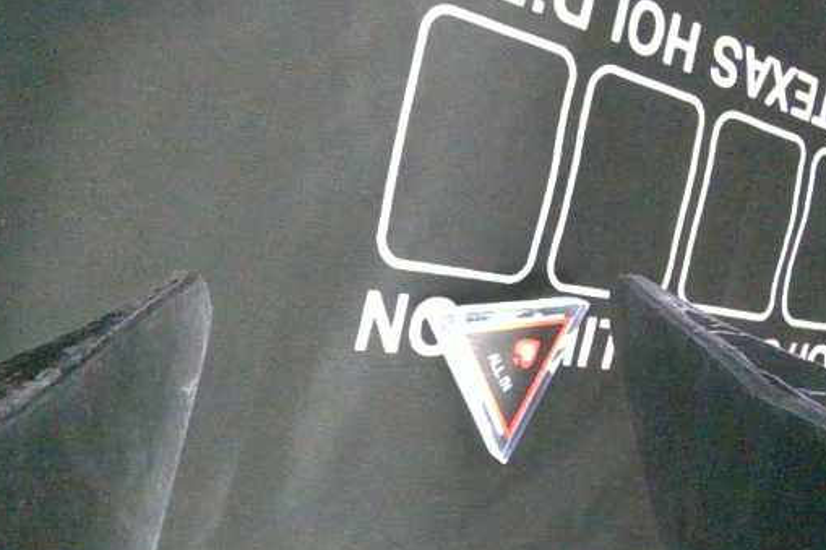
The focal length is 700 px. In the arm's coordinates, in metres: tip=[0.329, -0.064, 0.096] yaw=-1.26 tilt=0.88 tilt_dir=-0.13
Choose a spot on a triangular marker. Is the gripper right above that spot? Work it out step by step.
Triangular marker: at (511, 370)
Going straight down, the gripper lands at: (279, 234)
Gap right in the picture ≈ 0.089 m
Gap up in the picture ≈ -0.058 m
Picture right, in the arm's axes = (cos(yaw), sin(yaw)) = (cos(-1.26), sin(-1.26)) = (0.306, -0.952)
Picture up, in the arm's axes = (-sin(yaw), cos(yaw)) = (0.952, 0.306)
Move = gap right × picture right + gap up × picture up = 0.089 × (0.306, -0.952) + (-0.058) × (0.952, 0.306) = (-0.028, -0.102) m
Target = tip + move = (0.329, -0.064) + (-0.028, -0.102) = (0.301, -0.166) m
Distance to move = √((-0.028)² + (-0.102)²) = 0.106 m
Lined up (within 0.02 m)? 0.106 ≥ 0.02, so no
